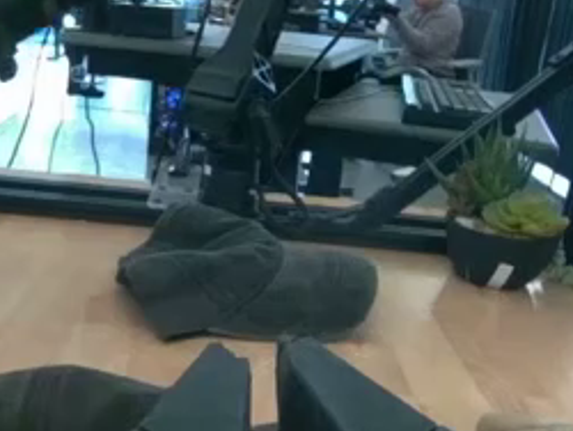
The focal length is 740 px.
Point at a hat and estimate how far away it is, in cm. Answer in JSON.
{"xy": [223, 280], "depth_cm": 54.3}
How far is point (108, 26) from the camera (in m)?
1.20
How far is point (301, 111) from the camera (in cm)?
110.6
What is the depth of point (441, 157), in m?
0.73
